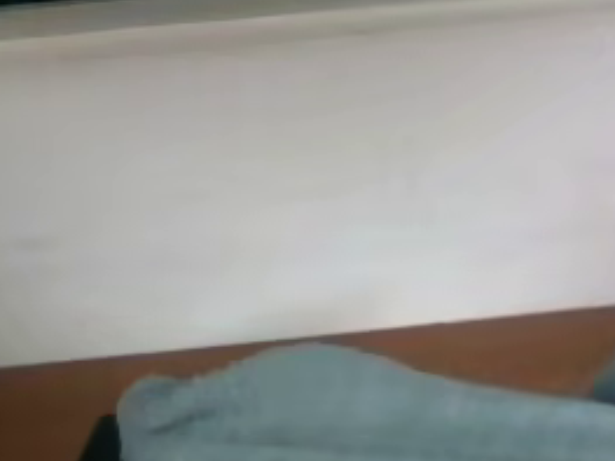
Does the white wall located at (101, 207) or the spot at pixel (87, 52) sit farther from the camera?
white wall located at (101, 207)
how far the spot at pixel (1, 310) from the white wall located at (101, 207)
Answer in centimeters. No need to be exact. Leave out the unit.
17
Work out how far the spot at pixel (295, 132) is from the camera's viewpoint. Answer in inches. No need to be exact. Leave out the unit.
26
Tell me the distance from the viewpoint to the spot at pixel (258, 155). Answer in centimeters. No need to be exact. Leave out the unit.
68
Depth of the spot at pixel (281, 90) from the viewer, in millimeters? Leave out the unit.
636
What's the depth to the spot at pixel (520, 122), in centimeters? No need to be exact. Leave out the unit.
72
